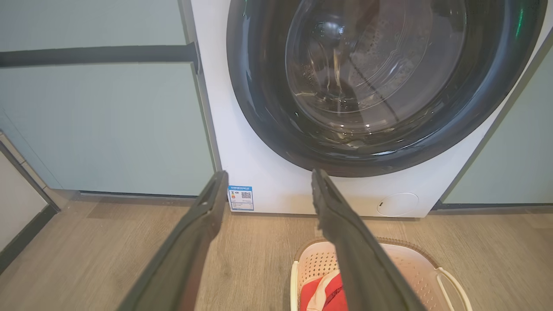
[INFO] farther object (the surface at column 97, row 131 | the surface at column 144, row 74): surface at column 97, row 131
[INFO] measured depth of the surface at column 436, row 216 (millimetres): 686
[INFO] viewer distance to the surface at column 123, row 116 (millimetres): 464
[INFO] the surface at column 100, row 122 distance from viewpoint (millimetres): 474
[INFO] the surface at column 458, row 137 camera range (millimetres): 403
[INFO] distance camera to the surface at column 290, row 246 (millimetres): 597
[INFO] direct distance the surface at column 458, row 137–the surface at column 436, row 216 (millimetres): 414
